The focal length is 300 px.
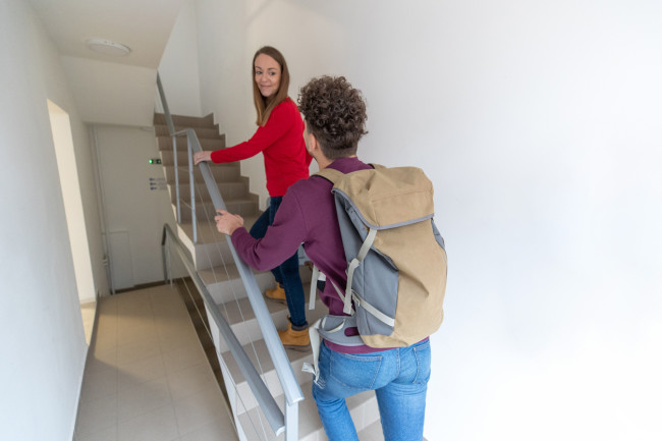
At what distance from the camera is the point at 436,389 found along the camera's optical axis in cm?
157

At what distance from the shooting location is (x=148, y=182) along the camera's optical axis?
17.7ft

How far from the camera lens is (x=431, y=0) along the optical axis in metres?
1.36

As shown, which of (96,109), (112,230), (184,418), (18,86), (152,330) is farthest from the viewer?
(112,230)

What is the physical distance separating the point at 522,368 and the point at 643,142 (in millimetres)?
894

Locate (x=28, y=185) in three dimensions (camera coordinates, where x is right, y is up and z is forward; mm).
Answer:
(-1517, 173, 1486)

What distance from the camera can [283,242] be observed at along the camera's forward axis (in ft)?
2.81

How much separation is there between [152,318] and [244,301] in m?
2.07

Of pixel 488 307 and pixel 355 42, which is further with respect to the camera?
pixel 355 42

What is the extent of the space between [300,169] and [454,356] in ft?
3.94

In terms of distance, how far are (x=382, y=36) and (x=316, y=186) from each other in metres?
1.23

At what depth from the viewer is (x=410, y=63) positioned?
1487mm

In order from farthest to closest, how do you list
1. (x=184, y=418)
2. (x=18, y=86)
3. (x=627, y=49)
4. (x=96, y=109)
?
(x=96, y=109) > (x=184, y=418) > (x=18, y=86) > (x=627, y=49)

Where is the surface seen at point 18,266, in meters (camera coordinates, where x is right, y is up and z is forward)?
(-1.30, -0.19, 1.24)

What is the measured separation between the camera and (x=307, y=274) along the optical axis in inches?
91.9

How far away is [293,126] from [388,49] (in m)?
0.72

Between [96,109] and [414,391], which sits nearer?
[414,391]

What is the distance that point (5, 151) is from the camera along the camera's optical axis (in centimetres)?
126

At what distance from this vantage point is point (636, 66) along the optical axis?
861 mm

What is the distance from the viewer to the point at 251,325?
1.74m

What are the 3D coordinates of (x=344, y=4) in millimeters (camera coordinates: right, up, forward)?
(86, 1343, 1847)

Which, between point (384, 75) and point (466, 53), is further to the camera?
point (384, 75)

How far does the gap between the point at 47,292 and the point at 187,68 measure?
14.9 ft
